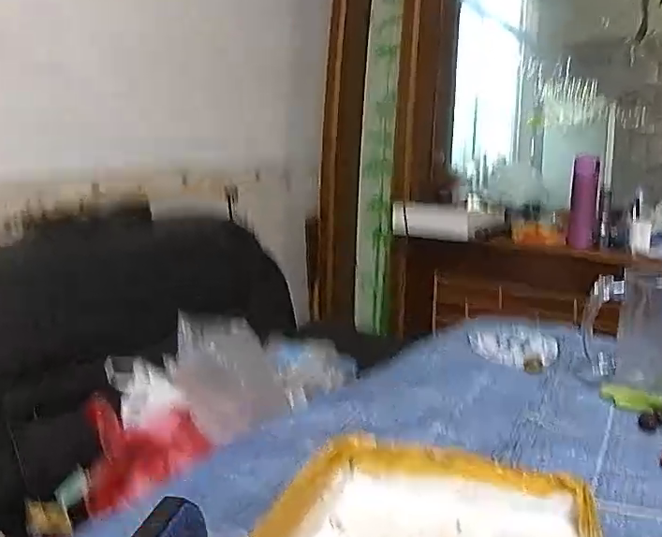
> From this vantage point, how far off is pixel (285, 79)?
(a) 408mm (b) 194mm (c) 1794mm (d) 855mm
(c)
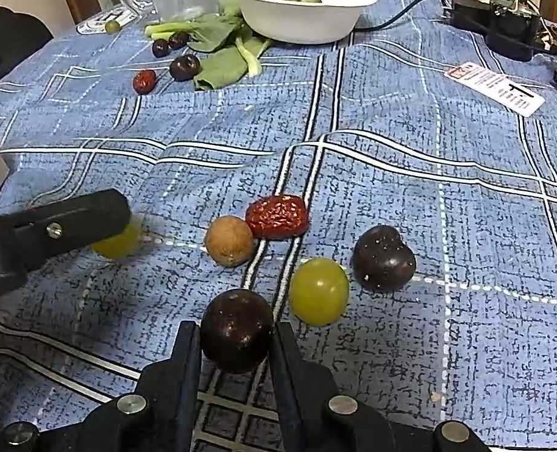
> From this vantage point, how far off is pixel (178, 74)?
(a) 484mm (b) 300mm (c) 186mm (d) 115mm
(b)
